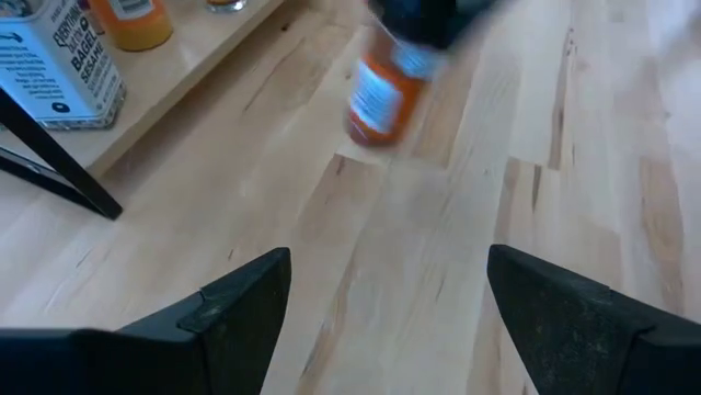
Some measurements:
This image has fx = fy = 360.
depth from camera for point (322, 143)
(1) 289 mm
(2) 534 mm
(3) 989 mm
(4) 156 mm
1
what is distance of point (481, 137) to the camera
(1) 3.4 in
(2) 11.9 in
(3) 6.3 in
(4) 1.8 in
2
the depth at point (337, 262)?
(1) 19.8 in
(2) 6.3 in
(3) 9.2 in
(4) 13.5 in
3
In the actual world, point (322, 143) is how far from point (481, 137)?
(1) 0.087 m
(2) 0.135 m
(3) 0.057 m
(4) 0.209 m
2
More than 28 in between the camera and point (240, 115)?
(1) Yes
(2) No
2
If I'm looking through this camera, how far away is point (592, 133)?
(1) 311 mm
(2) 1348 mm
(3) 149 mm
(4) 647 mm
1
